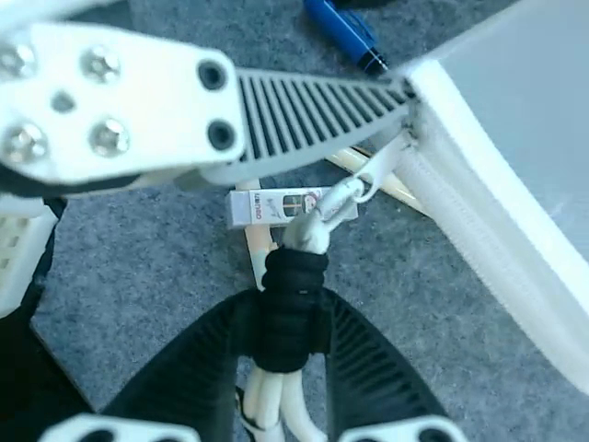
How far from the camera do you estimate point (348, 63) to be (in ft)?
0.688

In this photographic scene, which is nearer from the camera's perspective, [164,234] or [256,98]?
[256,98]

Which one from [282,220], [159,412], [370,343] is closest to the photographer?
[159,412]

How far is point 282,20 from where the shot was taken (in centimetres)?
20.9

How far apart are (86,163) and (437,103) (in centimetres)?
8.8

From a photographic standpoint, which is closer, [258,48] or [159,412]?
[159,412]

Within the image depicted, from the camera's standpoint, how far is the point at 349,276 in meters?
0.209

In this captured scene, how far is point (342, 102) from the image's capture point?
107 mm

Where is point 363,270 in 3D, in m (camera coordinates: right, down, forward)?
(0.029, 0.025, 0.209)

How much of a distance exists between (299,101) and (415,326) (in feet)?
0.490

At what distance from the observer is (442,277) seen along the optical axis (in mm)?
210

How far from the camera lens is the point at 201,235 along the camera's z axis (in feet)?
0.681

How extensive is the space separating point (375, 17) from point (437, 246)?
119 millimetres

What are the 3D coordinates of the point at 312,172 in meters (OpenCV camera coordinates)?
(0.004, -0.025, 0.209)

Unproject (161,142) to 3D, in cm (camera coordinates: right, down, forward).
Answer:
(-2.5, -1.4, 7.3)

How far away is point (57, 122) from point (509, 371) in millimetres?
225

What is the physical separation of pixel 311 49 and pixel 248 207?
0.090 meters

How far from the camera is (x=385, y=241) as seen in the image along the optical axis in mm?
210

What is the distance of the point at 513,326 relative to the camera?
212 millimetres

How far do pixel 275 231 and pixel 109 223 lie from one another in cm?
8.2

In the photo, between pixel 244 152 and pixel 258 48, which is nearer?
pixel 244 152

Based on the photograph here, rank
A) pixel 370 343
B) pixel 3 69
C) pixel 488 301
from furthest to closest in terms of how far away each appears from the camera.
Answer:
pixel 488 301 > pixel 370 343 > pixel 3 69

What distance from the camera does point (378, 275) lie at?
210 mm
